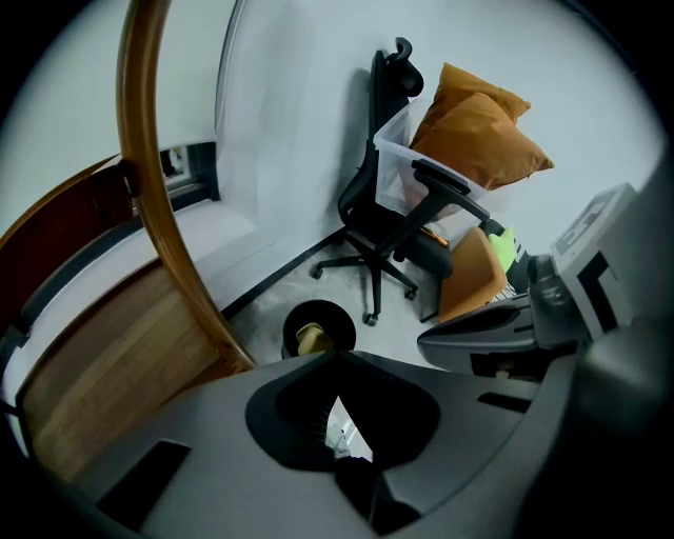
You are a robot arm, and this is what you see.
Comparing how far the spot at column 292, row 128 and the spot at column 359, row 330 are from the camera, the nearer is the spot at column 292, row 128.
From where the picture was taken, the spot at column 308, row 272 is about 0.91 m away.
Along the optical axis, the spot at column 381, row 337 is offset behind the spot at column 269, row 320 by 0.11 m.
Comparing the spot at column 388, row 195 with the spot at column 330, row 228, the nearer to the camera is the spot at column 388, row 195.
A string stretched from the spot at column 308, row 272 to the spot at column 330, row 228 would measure 0.31 m.
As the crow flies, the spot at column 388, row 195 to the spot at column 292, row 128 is 0.42 m.
